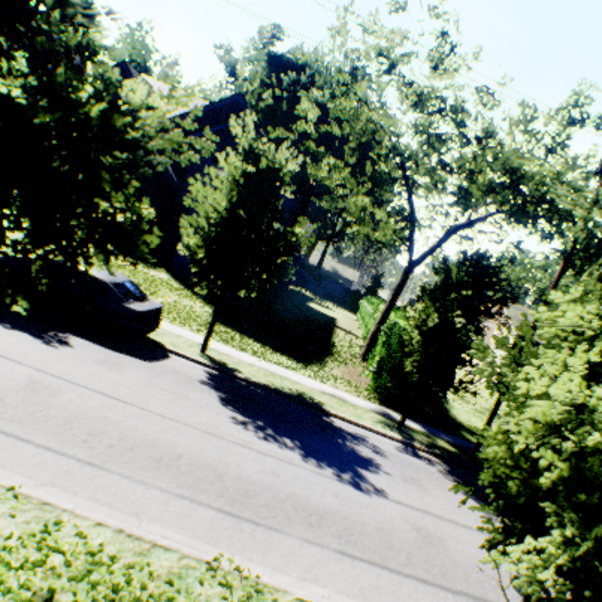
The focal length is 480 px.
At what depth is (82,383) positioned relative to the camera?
405 inches

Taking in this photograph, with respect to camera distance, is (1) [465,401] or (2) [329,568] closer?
(2) [329,568]

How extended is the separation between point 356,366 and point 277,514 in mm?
14907

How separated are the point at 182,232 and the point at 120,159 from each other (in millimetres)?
11221

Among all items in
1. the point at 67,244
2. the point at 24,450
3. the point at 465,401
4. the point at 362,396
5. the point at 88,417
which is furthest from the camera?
the point at 465,401

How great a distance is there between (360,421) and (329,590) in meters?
8.63

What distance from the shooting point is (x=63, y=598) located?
15.0 feet

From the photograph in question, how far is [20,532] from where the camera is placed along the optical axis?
17.4 ft

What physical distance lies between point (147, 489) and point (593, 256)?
6158cm

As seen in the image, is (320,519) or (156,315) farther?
(156,315)

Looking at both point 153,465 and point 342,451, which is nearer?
point 153,465

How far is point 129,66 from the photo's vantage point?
33313 millimetres

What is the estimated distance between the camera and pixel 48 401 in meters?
8.93

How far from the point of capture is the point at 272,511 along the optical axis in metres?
7.73

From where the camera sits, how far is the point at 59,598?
4571 mm

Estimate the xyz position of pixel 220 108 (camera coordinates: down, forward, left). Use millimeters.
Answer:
(-12070, 33175, 5006)

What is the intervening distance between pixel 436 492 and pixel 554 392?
28.9 feet

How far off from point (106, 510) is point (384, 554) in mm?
4469

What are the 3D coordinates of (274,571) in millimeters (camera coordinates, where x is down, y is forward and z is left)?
(3752, 6216, 369)

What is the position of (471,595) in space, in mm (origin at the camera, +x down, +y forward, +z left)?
(4900, 7187, -2837)

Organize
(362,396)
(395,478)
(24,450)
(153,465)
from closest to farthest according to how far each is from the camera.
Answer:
(24,450)
(153,465)
(395,478)
(362,396)

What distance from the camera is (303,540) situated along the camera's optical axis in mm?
7209

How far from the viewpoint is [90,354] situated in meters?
12.2
